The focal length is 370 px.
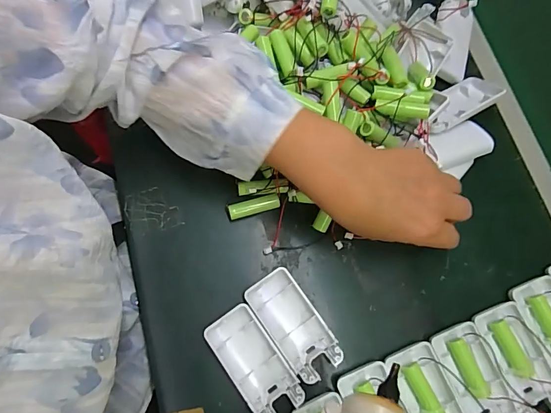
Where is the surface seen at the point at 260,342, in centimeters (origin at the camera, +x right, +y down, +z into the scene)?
(-1.4, 12.2, 33.5)

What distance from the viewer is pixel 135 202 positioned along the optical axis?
357 millimetres

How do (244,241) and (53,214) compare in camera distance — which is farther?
(244,241)

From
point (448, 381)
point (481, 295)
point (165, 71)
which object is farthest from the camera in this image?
point (481, 295)

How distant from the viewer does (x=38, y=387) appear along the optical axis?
0.702 feet

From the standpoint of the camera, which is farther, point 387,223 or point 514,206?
point 514,206

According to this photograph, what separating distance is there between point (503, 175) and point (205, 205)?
304 millimetres

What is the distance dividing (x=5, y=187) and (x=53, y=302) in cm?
7.4

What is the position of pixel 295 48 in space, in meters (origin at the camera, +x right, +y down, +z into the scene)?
(0.018, -0.150, 0.357)

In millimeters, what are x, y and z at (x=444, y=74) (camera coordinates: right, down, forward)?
(179, -141, 411)

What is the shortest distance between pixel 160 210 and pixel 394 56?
281 millimetres

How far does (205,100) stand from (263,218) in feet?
0.43

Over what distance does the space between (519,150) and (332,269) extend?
0.24 metres

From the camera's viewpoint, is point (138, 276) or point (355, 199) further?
point (138, 276)

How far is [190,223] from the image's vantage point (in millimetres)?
359

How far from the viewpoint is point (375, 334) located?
345 mm

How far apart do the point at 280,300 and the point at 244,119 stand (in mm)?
167

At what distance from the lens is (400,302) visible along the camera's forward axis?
35.8cm

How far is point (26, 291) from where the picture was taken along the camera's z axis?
212 millimetres

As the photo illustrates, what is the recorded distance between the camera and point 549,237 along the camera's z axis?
0.39 m

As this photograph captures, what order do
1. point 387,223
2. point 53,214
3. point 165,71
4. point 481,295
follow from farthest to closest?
point 481,295, point 387,223, point 165,71, point 53,214

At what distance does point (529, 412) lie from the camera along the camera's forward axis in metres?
0.33

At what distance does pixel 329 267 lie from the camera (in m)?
0.36
